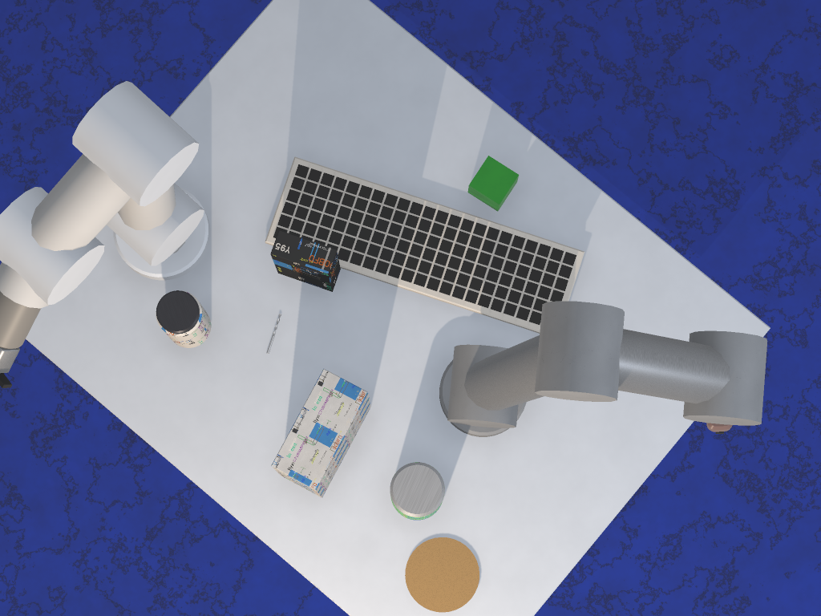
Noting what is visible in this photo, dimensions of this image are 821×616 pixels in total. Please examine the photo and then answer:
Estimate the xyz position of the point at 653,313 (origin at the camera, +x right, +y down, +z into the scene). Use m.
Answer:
(0.343, 0.007, 2.874)

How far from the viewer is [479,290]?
9.393ft

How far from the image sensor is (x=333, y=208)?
2878 mm

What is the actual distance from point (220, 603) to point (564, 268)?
3.722ft

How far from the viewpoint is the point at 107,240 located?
2889mm

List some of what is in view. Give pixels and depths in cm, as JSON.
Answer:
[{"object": "jar", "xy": [183, 318], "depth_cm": 271.9}, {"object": "coaster", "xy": [442, 574], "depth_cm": 281.8}]

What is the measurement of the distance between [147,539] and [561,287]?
115.6 centimetres

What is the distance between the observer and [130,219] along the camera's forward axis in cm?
262.9

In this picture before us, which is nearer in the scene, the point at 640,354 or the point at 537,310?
the point at 640,354

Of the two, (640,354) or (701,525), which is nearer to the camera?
(640,354)

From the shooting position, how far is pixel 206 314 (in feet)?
9.214

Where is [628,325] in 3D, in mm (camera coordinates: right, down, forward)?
(309, 24, 2872)

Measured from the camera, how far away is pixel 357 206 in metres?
2.879

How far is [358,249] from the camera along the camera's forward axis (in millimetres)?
2870

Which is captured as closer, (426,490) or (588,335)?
(588,335)

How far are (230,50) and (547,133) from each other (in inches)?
39.31

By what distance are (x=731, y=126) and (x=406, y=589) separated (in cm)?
135.3

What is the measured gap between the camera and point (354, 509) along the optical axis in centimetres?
283.5
